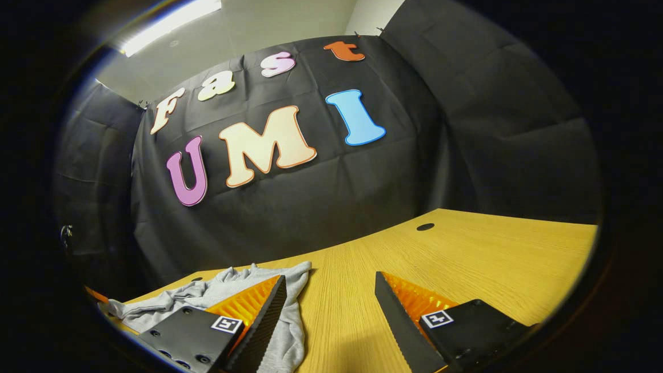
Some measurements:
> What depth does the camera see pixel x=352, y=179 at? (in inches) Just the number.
26.9
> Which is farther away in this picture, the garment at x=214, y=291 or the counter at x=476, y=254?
garment
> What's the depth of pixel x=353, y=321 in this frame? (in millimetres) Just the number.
182
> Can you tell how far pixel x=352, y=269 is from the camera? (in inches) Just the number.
14.6
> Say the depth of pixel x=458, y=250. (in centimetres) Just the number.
28.3
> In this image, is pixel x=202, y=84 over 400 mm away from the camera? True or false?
true
